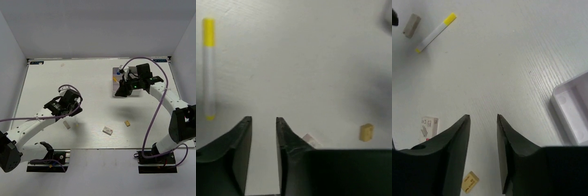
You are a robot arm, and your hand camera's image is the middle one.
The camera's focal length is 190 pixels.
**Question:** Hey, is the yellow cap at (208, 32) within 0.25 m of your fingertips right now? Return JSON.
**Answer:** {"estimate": true}

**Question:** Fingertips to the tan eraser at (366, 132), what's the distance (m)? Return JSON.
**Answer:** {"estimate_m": 0.295}

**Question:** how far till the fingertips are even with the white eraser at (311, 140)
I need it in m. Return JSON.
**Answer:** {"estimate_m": 0.071}

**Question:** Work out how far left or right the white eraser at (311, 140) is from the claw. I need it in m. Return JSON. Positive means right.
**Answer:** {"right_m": 0.078}

